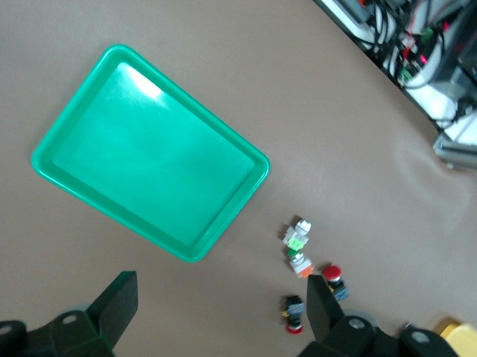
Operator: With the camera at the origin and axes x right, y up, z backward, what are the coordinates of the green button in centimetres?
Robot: [11.5, -11.3, -59.2]
